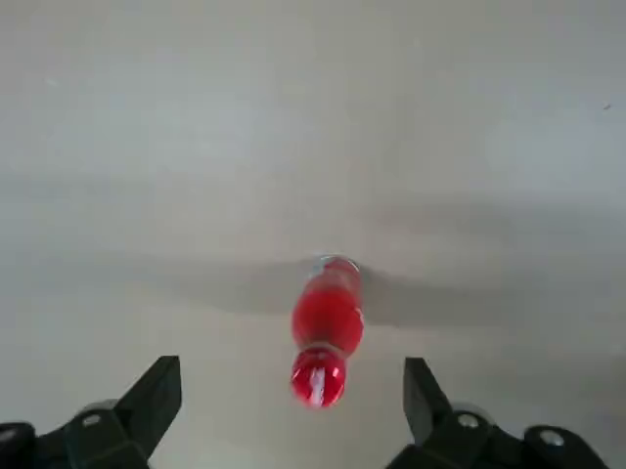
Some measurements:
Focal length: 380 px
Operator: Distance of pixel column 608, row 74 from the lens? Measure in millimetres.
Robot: around 336 millimetres
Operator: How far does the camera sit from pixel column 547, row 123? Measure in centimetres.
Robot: around 34.8 centimetres
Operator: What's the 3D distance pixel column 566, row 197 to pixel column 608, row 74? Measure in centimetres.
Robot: around 11.2 centimetres
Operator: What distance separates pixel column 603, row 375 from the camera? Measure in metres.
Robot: around 0.386 metres
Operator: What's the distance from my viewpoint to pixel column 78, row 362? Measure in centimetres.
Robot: around 43.7 centimetres
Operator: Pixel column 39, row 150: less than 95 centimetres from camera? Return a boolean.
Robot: true
